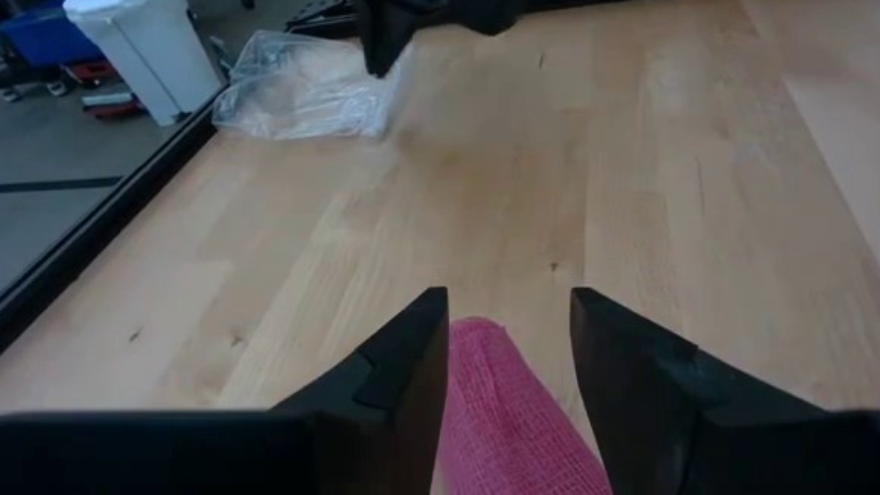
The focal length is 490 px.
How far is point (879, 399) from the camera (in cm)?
18.0
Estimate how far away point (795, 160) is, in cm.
27.8
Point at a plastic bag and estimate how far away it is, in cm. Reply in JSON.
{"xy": [303, 92], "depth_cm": 48.4}
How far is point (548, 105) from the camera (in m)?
0.374
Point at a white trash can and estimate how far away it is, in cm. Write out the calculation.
Position in the image: (128, 12)
Edge pixels: (116, 67), (188, 6)
Apparent span = √((188 − 116)² + (67 − 6)²) = 94 px
True span ≈ 42.4 cm
Distance from the camera = focal length × true span / apparent span = 490 × 42.4 / 94 = 221.0 cm
